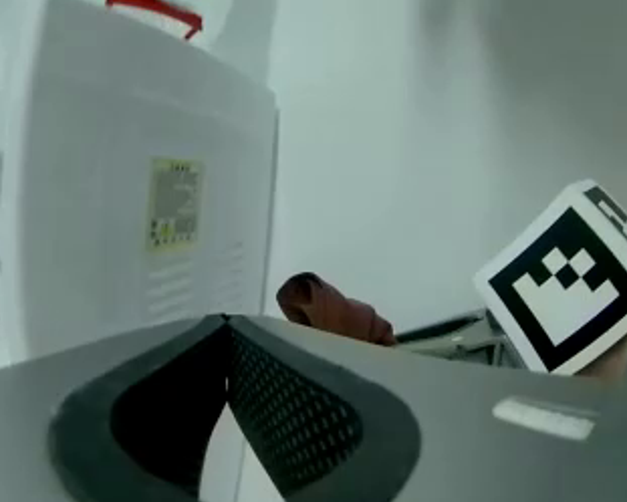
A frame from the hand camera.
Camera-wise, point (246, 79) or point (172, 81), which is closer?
Point (172, 81)
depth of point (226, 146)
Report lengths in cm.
~25.9 cm
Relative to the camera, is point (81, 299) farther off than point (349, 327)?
No
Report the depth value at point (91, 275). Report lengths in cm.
~16.0 cm
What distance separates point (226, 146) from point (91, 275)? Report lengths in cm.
~16.3 cm
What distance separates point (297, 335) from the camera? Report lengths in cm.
~10.5 cm
